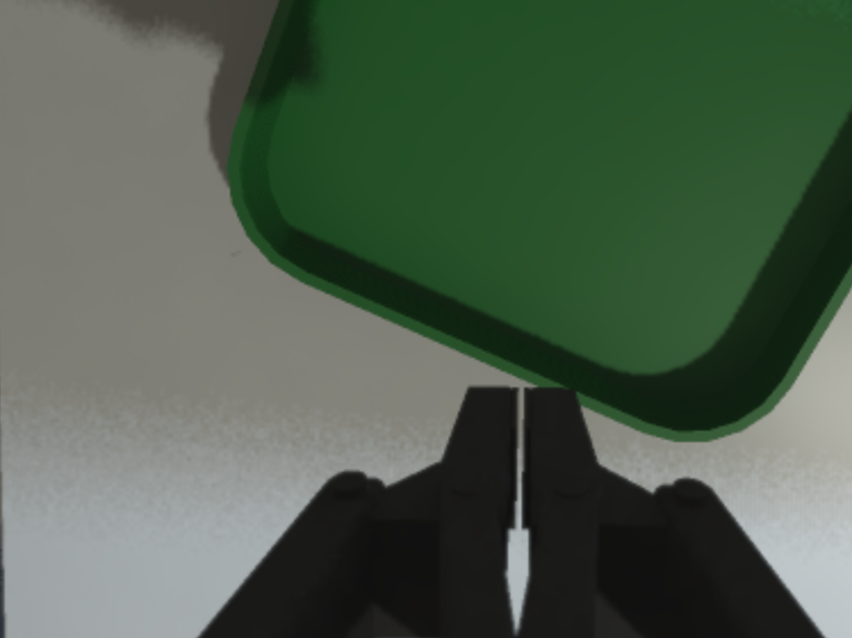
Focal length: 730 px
Along the approach vector, what's the offset from the TCP to the tray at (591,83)? Tell me briefly.
136 mm along the approach axis.
Tell the distance of the fingers tips to the surface at (702,468). Tell me briefly.
About 173 mm straight-line.
The tray right of the gripper?
Yes.
